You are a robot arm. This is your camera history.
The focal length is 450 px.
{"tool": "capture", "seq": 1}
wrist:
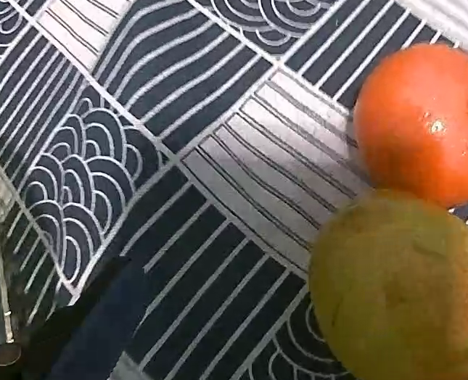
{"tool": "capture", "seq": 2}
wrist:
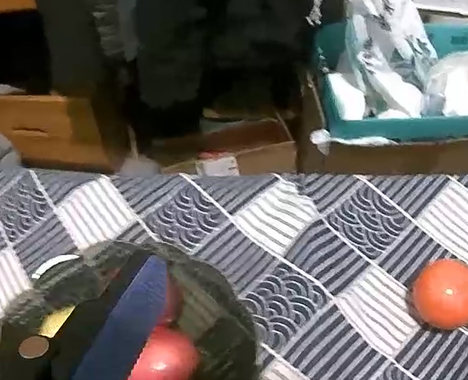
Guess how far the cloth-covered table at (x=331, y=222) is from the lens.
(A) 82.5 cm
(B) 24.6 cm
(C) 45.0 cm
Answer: C
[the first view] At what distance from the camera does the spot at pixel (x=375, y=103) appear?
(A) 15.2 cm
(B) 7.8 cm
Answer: A
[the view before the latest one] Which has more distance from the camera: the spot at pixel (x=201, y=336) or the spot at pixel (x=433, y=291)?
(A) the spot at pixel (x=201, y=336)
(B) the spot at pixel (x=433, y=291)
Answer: A
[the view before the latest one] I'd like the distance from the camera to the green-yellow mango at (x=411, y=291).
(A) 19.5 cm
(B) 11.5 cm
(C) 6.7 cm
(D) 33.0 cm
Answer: B
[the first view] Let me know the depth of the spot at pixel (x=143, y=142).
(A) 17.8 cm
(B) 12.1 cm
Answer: A
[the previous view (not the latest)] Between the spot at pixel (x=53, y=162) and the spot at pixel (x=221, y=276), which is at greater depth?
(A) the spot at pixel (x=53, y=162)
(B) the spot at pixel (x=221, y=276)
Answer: A
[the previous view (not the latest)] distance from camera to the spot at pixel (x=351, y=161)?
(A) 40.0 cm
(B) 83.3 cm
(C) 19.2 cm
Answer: C
